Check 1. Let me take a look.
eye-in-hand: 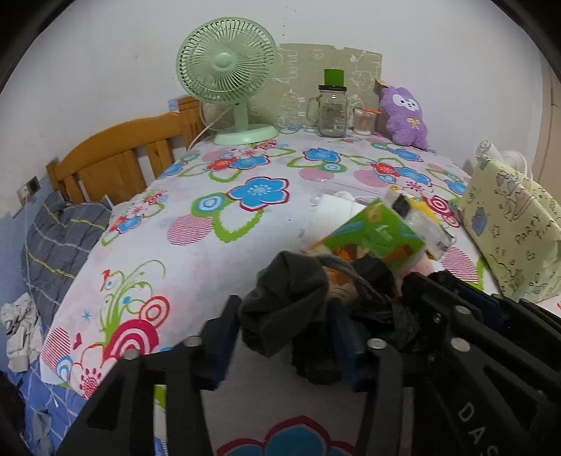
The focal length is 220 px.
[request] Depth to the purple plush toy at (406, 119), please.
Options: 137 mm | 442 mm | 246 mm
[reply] 442 mm
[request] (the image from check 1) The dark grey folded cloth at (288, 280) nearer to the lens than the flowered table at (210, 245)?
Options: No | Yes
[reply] Yes
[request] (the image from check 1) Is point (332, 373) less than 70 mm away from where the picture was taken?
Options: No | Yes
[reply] No
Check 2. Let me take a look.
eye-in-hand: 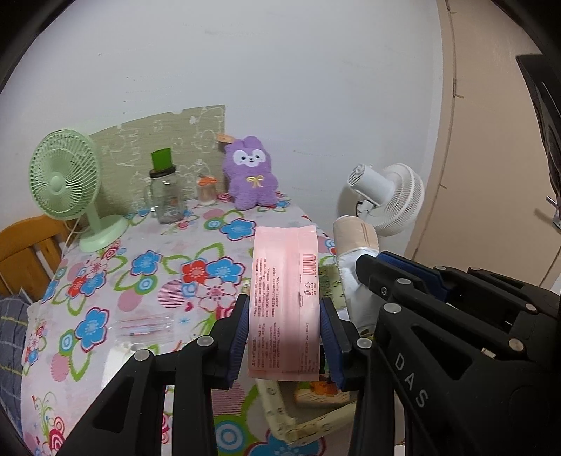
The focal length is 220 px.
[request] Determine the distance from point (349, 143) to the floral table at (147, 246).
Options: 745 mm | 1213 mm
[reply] 745 mm
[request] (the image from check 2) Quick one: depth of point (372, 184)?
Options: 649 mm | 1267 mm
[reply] 649 mm
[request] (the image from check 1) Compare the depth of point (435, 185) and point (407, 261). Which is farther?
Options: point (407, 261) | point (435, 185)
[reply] point (435, 185)
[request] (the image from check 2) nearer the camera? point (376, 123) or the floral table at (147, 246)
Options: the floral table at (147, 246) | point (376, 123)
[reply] the floral table at (147, 246)
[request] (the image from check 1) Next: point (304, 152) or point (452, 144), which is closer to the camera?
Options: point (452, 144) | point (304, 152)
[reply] point (304, 152)
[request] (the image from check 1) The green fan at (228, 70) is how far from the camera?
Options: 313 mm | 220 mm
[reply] 313 mm
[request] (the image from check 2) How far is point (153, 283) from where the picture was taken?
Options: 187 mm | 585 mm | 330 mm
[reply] 330 mm
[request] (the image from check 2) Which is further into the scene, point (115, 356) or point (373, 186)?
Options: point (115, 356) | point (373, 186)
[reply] point (373, 186)
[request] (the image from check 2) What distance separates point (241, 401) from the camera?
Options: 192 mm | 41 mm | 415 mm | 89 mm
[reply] 192 mm
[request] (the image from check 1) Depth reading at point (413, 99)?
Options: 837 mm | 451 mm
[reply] 451 mm
